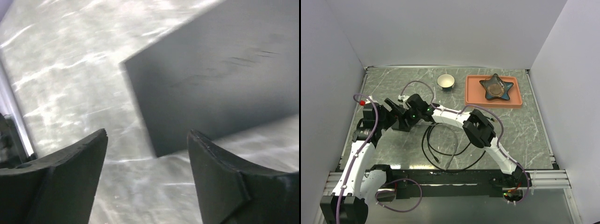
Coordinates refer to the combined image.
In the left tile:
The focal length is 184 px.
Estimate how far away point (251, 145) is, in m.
0.156
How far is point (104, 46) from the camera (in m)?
0.223
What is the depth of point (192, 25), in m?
0.173
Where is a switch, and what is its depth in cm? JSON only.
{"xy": [224, 79], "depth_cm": 16.3}
